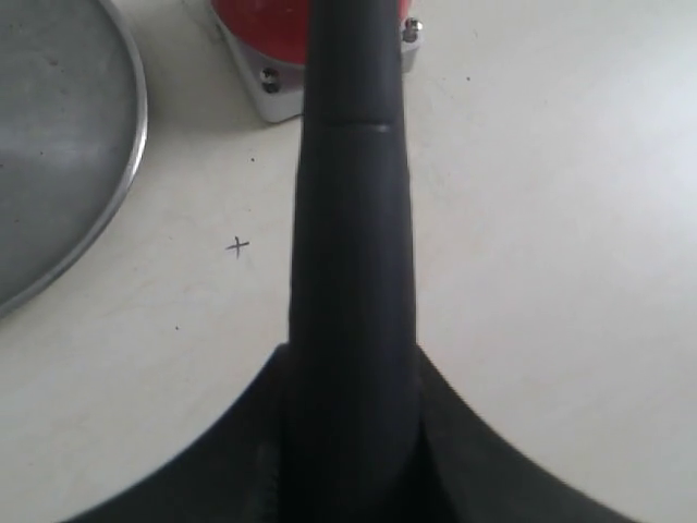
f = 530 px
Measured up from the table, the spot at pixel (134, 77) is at 0.016 meters.
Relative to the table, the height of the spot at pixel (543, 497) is 0.169 meters.
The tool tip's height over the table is 0.112 meters.
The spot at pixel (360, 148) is 0.164 meters above the table.
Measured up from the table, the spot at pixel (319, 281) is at 0.160 meters.
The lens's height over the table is 0.235 meters.
